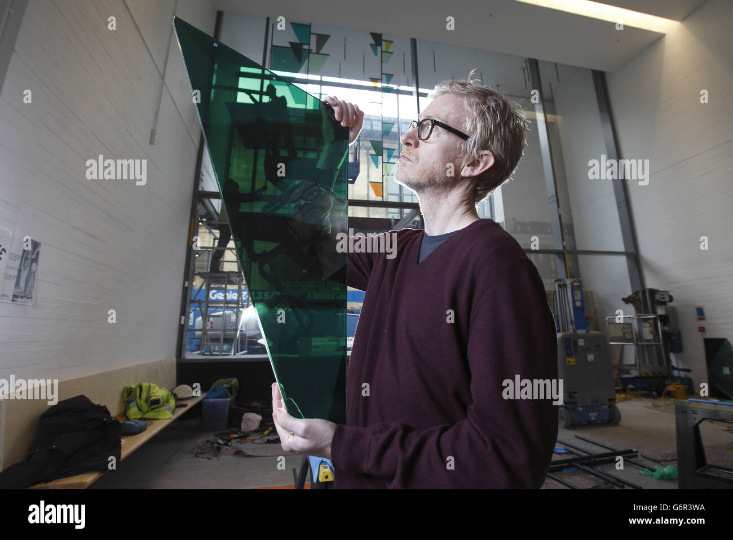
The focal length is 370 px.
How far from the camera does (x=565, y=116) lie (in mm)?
8039

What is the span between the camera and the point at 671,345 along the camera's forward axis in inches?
251

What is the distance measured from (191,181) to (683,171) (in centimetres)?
810

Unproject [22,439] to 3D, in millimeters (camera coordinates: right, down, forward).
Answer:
(-1891, 934, 2006)

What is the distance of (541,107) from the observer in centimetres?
765

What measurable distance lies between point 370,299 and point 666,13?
8.99 meters

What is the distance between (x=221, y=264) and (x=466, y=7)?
5900 mm

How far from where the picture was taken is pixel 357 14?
6.07m

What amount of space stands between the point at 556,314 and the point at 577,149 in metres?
4.18

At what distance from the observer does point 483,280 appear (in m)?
0.61

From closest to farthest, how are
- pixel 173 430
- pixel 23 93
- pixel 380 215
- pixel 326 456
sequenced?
1. pixel 326 456
2. pixel 23 93
3. pixel 173 430
4. pixel 380 215

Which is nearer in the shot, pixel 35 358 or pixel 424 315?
pixel 424 315

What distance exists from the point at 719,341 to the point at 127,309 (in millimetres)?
7419

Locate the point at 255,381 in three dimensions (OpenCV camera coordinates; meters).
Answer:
(-1.52, 1.53, 5.00)

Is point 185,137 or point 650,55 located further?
point 650,55

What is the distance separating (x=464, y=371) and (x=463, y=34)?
761cm

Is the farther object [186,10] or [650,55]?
[650,55]

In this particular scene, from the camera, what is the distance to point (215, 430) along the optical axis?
14.1ft

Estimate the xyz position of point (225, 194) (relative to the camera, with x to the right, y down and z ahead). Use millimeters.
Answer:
(-274, -147, 707)

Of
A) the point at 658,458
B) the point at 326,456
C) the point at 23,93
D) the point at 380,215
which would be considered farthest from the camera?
the point at 380,215

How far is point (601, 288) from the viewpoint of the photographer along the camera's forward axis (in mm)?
7555

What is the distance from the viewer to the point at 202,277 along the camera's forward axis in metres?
5.90

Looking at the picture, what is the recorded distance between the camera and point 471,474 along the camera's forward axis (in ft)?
1.72
